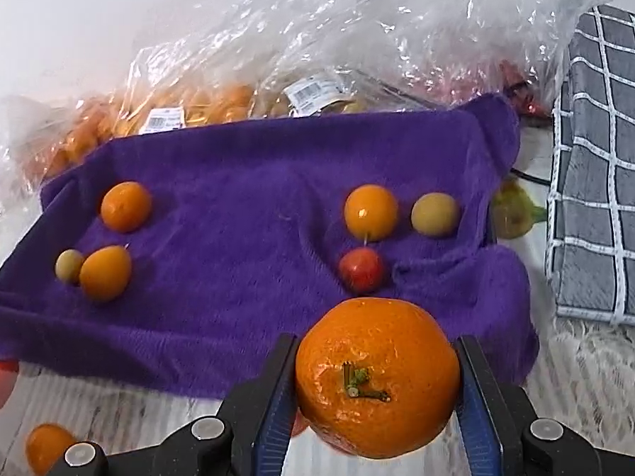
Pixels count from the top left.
Judging by the image, which way, down or up, should the purple towel located at (244,236) go to reach the mandarin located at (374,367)?
down
For the purple towel located at (244,236) to end up at the yellow fruit located at (106,272), does it shift right or left?
left
Which direction, right or left, gets the purple towel located at (244,236) over to the mandarin?
right
